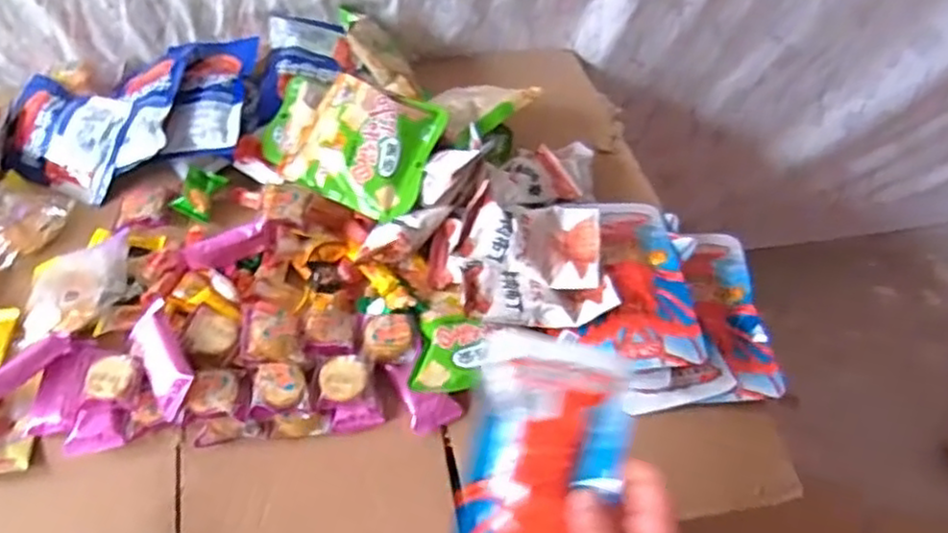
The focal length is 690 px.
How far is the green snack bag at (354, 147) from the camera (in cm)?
71.4
